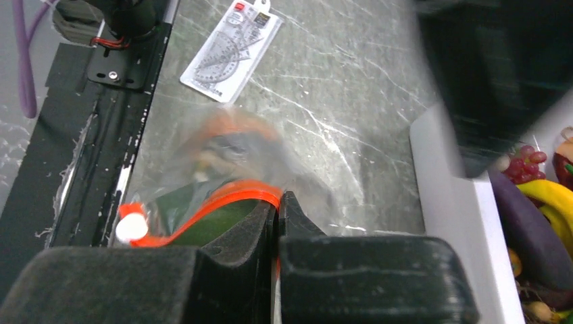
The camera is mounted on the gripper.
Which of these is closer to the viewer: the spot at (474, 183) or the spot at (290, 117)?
The spot at (474, 183)
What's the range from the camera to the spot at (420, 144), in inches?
Approximately 16.8 inches
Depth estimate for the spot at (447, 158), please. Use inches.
Approximately 14.4 inches
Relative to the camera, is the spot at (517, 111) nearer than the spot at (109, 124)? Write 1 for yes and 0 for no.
1
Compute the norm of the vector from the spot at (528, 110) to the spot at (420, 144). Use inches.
Approximately 13.4 inches
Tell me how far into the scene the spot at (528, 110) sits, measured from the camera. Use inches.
Approximately 4.1 inches
